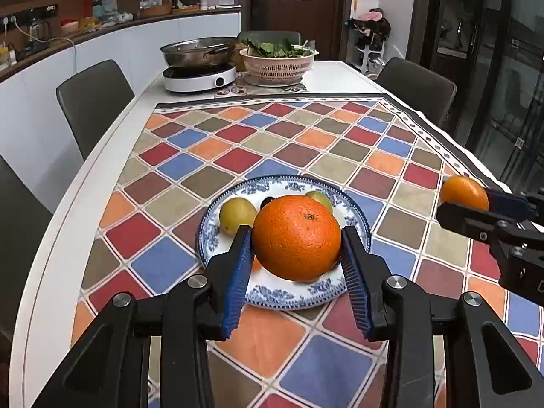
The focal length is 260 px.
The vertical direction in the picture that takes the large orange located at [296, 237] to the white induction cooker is up.
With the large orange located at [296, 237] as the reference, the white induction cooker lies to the left in the picture.
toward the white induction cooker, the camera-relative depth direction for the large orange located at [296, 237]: farther
